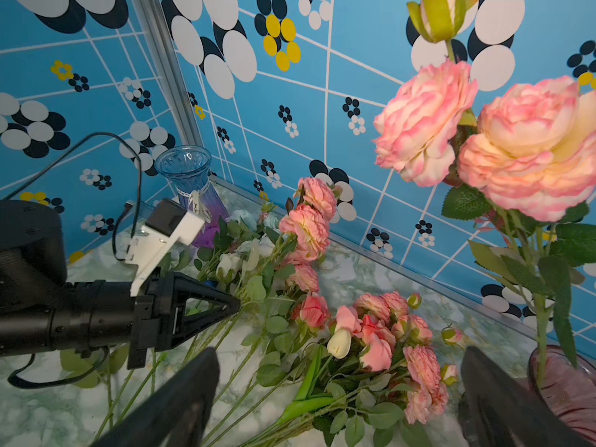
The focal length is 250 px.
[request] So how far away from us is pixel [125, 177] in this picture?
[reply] around 738 mm
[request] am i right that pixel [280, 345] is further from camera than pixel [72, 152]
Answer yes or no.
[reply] no
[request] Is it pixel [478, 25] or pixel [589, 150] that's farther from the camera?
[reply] pixel [478, 25]
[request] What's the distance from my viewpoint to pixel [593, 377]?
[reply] around 252 mm
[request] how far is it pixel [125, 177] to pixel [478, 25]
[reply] around 833 mm
